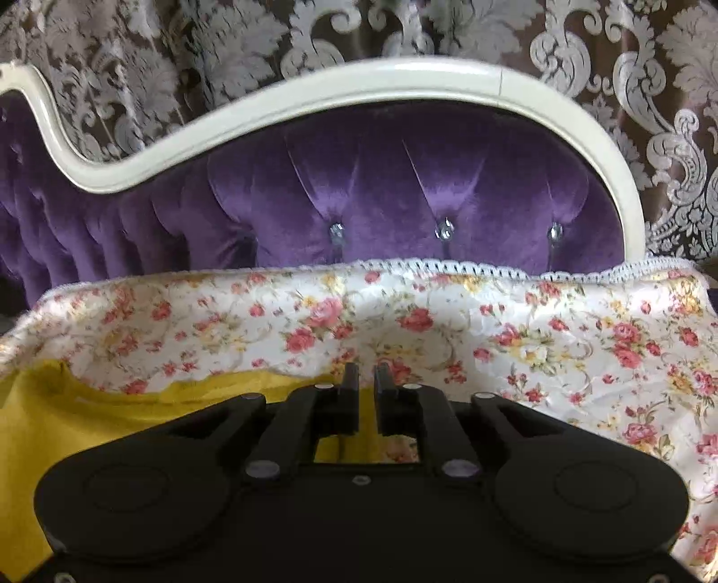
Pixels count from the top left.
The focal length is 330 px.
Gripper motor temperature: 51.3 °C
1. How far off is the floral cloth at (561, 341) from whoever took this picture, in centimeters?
Roughly 20.4cm
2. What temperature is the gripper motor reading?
The gripper motor is reading 51.3 °C.
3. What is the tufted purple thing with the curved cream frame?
It looks like the padded headboard of a bed or the back of a sofa.
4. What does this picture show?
A black gripper faces a white cloth with a flower print and a yellow cloth, with a tufted purple headboard in a cream frame and a patterned curtain behind them.
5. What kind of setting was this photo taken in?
It looks like a furnished room in a home, probably a bedroom.
